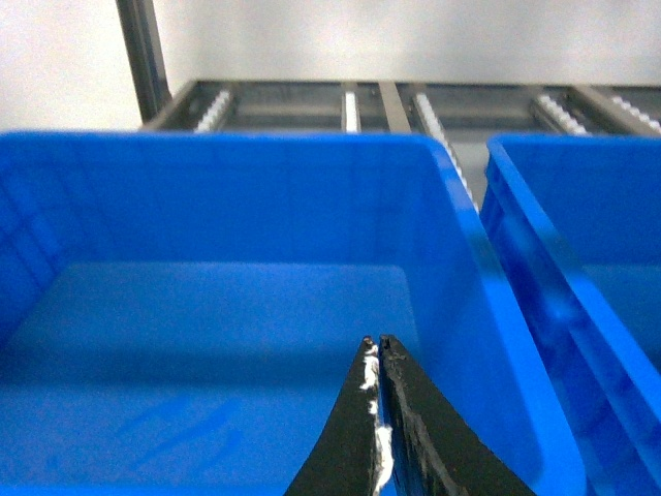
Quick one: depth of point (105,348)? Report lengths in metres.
0.40 metres.

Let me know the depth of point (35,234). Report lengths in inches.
17 inches.

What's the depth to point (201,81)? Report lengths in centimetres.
97 centimetres.

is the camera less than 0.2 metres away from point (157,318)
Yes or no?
No.

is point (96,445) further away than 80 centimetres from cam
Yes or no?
No.

